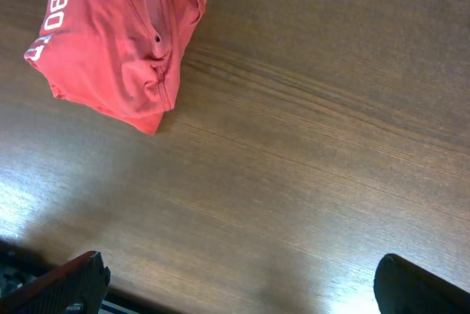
the red fabric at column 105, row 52 from gripper fingertips:
0.32 meters
